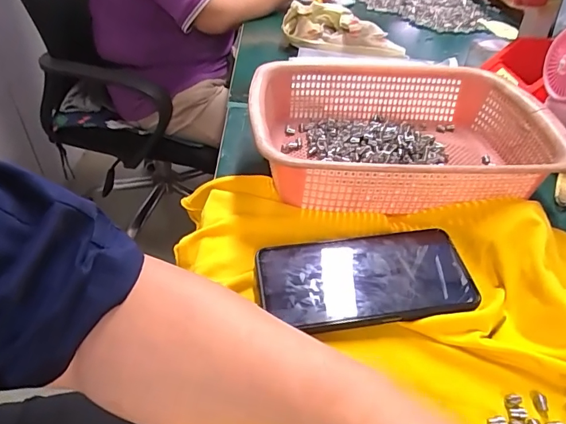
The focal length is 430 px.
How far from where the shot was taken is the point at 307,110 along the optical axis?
0.533m

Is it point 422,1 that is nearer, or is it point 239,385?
point 239,385

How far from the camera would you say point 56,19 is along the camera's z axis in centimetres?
93.7

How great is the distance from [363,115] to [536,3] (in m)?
0.301

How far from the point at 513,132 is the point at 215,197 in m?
0.322

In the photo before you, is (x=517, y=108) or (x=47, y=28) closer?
(x=517, y=108)

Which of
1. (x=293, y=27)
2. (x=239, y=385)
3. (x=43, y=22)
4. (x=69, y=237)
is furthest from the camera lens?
(x=43, y=22)

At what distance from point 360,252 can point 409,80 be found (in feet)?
0.856

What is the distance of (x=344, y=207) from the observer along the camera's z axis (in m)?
0.391

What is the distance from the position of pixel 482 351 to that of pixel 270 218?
0.197 metres

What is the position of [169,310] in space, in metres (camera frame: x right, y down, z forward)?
(-0.064, 0.056, 0.248)

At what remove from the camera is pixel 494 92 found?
19.33 inches

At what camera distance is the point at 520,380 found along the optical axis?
0.954 ft

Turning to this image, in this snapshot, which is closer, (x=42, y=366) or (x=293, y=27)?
(x=42, y=366)

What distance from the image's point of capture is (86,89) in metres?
1.170

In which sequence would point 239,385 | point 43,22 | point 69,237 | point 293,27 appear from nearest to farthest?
point 239,385, point 69,237, point 293,27, point 43,22

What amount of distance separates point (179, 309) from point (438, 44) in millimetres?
803

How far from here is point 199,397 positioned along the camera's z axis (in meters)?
0.223

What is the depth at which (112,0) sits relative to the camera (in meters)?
0.979

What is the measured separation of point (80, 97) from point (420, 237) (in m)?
1.077

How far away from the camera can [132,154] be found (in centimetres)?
110.4

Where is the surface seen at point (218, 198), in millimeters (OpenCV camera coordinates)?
(-61, -13, 415)

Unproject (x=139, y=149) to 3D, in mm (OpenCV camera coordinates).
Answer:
(-360, -156, 1095)
